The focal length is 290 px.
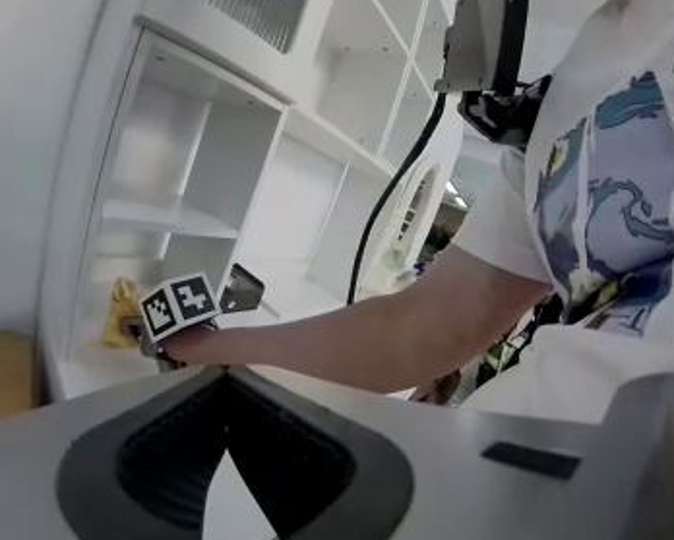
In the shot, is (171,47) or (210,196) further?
(210,196)

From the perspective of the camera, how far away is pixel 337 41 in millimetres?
734

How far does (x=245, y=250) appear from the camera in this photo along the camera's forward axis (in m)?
0.903

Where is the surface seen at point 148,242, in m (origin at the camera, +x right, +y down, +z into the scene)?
(-0.439, -0.055, 0.589)

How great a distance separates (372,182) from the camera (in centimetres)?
113.1

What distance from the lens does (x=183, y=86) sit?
1.372 feet

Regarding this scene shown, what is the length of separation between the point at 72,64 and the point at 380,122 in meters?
0.761

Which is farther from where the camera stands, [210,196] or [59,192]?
[210,196]

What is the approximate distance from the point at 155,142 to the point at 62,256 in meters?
0.324

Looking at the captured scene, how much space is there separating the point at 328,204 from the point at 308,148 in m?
0.295

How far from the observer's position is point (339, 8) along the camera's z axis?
56.1 centimetres

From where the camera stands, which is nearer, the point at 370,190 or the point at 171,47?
the point at 171,47

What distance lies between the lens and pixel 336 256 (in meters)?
1.215

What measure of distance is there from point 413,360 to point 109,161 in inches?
15.81

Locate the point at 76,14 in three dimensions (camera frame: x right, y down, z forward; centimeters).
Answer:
(-39.0, -42.4, 23.3)

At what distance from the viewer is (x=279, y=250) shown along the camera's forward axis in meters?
1.057

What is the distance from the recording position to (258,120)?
0.474 m

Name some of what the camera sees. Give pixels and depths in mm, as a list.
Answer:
- cloth (124, 310): 397 mm
